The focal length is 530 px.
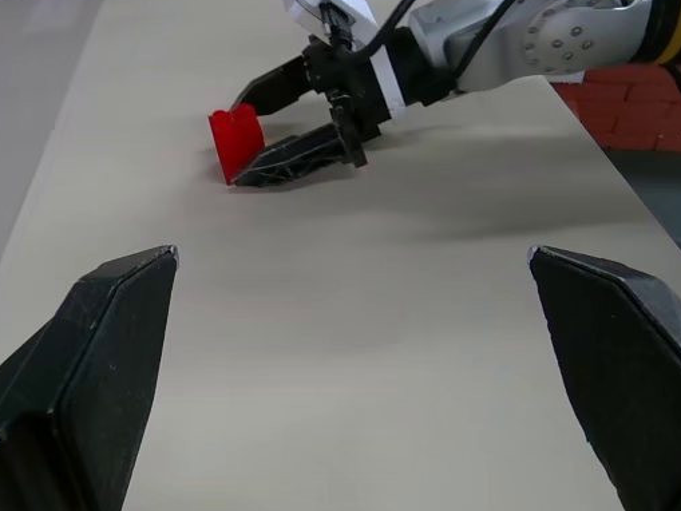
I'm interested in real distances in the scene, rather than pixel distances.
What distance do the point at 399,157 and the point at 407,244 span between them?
0.08 m

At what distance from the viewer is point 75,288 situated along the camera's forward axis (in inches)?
2.95

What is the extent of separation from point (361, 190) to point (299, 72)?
0.09 m

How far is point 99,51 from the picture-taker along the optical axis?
0.49 metres

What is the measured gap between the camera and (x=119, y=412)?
0.238 feet

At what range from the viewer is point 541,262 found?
0.10 meters

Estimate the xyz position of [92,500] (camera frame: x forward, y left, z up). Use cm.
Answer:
(6.6, 3.1, -3.1)

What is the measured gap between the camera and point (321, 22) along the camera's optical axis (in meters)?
0.29

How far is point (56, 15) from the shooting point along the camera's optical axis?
1.832 ft

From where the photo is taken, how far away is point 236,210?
12.78 inches

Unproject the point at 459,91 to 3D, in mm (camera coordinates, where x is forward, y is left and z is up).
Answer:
(331, -74, 103)

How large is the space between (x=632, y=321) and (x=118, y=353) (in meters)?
0.07

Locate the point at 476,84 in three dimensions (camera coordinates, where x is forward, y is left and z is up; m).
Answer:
(0.321, -0.082, 0.103)

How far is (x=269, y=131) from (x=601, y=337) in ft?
1.07

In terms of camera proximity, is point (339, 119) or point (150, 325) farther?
point (339, 119)

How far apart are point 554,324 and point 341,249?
20.4 centimetres

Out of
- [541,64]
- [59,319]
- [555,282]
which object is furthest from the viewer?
[541,64]

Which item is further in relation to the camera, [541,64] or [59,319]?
[541,64]

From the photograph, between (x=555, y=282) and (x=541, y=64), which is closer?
(x=555, y=282)

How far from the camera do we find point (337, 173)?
34.2 cm

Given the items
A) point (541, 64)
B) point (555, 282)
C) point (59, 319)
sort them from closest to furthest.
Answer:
point (59, 319)
point (555, 282)
point (541, 64)

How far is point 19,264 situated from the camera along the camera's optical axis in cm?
30.4

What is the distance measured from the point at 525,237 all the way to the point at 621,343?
0.742ft
